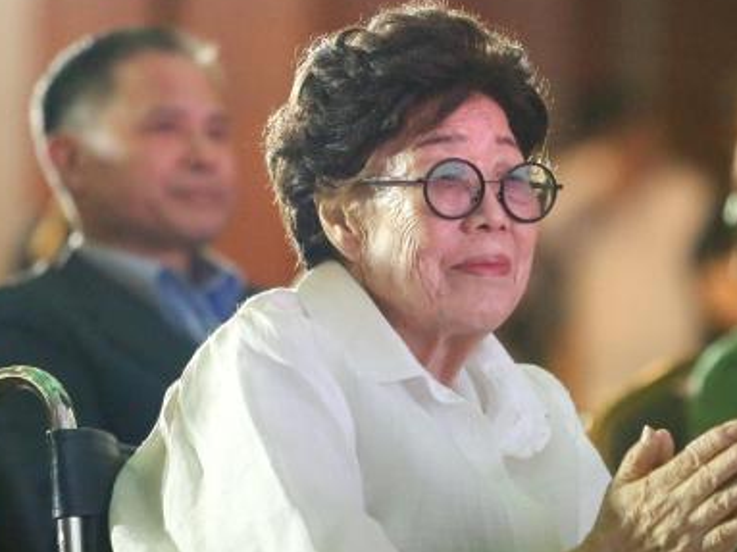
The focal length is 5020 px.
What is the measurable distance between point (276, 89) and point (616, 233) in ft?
22.4

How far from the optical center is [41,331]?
5.93 metres

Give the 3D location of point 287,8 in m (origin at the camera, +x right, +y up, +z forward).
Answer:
(-0.14, 0.45, 8.43)

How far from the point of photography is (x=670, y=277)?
1137cm

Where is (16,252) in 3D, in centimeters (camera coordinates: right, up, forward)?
(-84, 6, 1199)

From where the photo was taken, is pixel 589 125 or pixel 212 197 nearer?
pixel 212 197

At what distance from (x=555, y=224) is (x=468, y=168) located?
24.7 feet

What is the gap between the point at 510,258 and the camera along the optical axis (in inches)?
170

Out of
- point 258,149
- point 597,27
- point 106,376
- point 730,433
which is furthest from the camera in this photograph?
point 597,27

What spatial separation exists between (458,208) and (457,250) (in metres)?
0.04

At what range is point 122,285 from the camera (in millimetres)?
6172

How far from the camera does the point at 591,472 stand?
14.9 ft

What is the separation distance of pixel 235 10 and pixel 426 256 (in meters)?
5.42

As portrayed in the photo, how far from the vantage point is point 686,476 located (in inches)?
153

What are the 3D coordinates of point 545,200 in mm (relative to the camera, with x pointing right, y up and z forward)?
(155, 66, 4387)

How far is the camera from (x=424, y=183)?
168 inches

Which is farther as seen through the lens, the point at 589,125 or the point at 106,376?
the point at 589,125

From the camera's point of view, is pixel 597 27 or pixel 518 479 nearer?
pixel 518 479

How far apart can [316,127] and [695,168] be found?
316 inches

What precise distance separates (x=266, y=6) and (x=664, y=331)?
8.11 ft

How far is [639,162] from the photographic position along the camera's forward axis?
12244 millimetres

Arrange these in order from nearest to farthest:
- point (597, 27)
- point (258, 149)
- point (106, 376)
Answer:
point (258, 149)
point (106, 376)
point (597, 27)

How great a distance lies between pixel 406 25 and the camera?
4.33 metres
